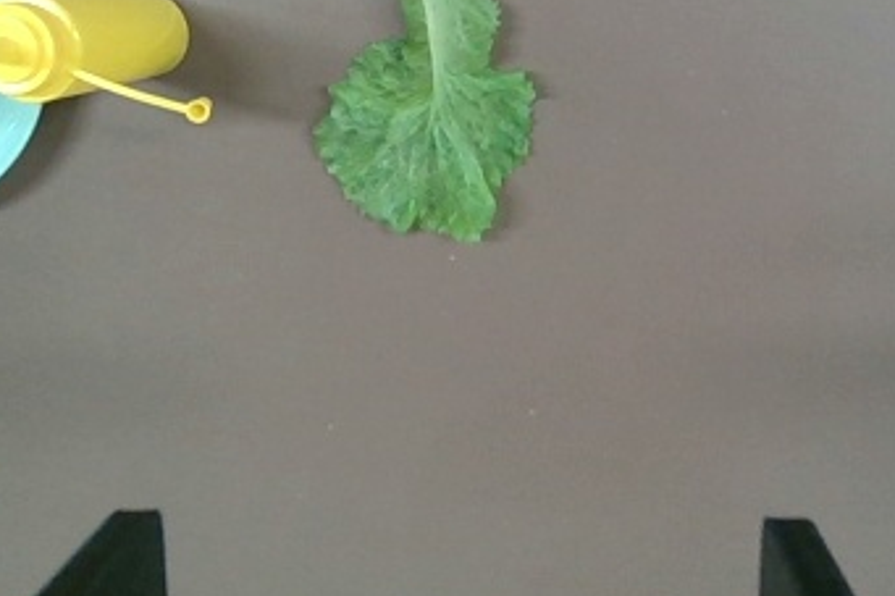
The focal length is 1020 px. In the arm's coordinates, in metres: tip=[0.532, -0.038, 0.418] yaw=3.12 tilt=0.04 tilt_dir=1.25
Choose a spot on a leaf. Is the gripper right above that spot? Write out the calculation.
Leaf: pixel (423, 129)
Where the gripper would land: (522, 161)
Gap right in the image ≈ -0.053 m
Gap up in the image ≈ 0.020 m
Image right, in the arm's axes = (cos(yaw), sin(yaw)) = (cos(3.12), sin(3.12)) = (-1.000, 0.022)
Image up, in the arm's axes = (-sin(yaw), cos(yaw)) = (-0.022, -1.000)
Move = gap right * image right + gap up * image up = -0.053 * (-1.000, 0.022) + 0.020 * (-0.022, -1.000) = (0.053, -0.021) m
Target = tip + move = (0.532, -0.038) + (0.053, -0.021) = (0.585, -0.059) m
Length of the move = sqrt(0.053^2 + (-0.021)^2) = 0.057 m
Lined up (within 0.02 m)? 0.057 >= 0.02, so no
